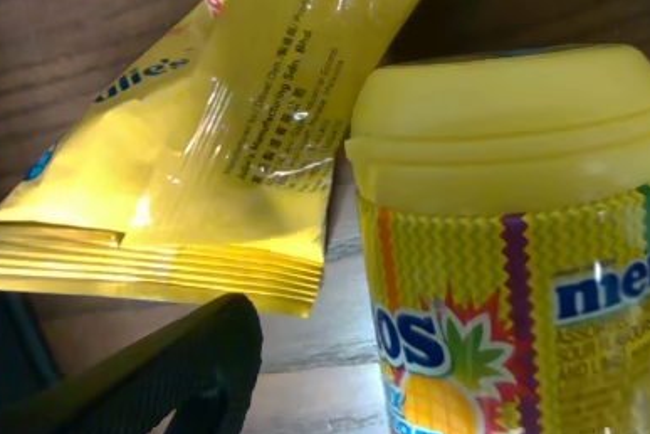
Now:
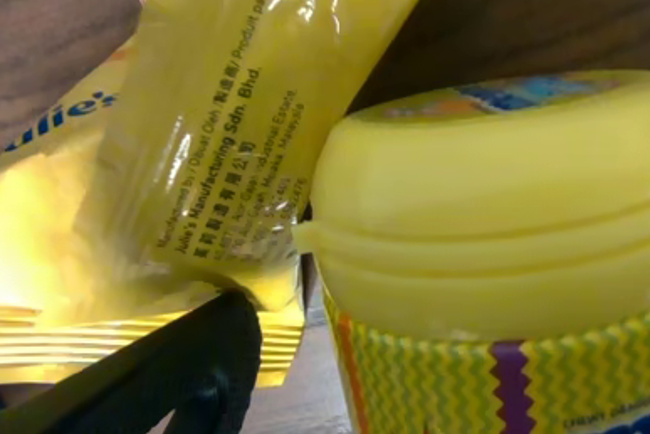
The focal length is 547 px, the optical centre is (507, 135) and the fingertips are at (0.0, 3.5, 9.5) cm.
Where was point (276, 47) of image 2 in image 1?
[325, 14]
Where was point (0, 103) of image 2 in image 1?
[60, 59]
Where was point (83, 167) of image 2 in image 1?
[169, 108]
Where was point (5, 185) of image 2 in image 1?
[103, 124]
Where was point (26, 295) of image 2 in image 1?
[110, 217]
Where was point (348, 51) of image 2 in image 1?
[378, 19]
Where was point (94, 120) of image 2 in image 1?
[168, 77]
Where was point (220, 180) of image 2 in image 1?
[277, 119]
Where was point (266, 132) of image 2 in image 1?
[314, 81]
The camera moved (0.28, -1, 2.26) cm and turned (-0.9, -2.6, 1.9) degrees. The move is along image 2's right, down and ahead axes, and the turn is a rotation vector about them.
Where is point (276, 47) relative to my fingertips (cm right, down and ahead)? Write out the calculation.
Same point in image 1: (325, 14)
Lens distortion: small
Corrected for the turn = (325, 14) rotated by (0.9, 2.6, -1.9) degrees = (348, 12)
Shift in x = 348 - 276 = 72 px
Pixels from centre = 348 - 507 = -159 px
Depth = (focal length * move right - pixels from centre * move ahead) / shift = (547 * 0.28 - (-159) * 2.26) / 72 = (153.16 - (-359.34)) / 72 = 512.5 / 72 = 7.1 cm
Right of the camera = (x - centre x) * depth / focal length = (276 - 507) * 7.1 / 547 = -3.0 cm
Down from the camera = (y - centre y) * depth / focal length = (47 - 135) * 7.1 / 547 = -1.1 cm
From the fingertips = (right, down, depth) - fingertips = (-3.0, -1.1, 7.1) - (0.0, 3.5, 9.5) = (-3.0, -4.6, -2.4) cm
If I closed now, would that point be between the fingertips? no
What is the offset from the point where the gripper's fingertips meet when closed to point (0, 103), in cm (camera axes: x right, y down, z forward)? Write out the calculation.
Same point in image 1: (60, 59)
Lens distortion: small
Corrected for the turn = (60, 59) rotated by (0.9, 2.6, -1.9) degrees = (97, 67)
Shift in x = 97 - 0 = 97 px
Pixels from centre = 97 - 507 = -410 px
Depth = (focal length * move right - pixels from centre * move ahead) / shift = (547 * 0.28 - (-410) * 2.26) / 97 = (153.16 - (-926.6)) / 97 = 1079.76 / 97 = 11.1 cm
Right of the camera = (x - centre x) * depth / focal length = (0 - 507) * 11.1 / 547 = -10.3 cm
Down from the camera = (y - centre y) * depth / focal length = (103 - 135) * 11.1 / 547 = -0.6 cm
From the fingertips = (right, down, depth) - fingertips = (-10.3, -0.6, 11.1) - (0.0, 3.5, 9.5) = (-10.3, -4.1, 1.6) cm
If I closed now, would that point be between the fingertips? no
